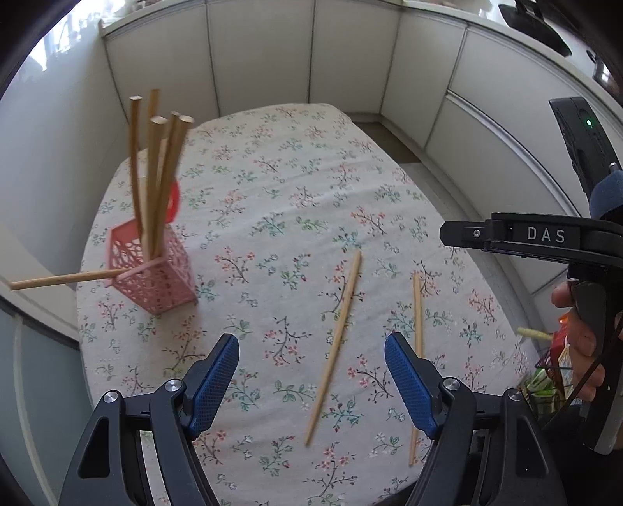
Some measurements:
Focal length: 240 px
the spot at (111, 283) depth estimate: 0.165 m
the spot at (174, 285) vs the spot at (353, 315) nearer: The spot at (174, 285)
the spot at (461, 190) camera range: 0.771 m
farther from lens, the spot at (317, 438) or the spot at (205, 197): The spot at (205, 197)
3D distance between the spot at (174, 285) and the spot at (111, 283): 0.072 m
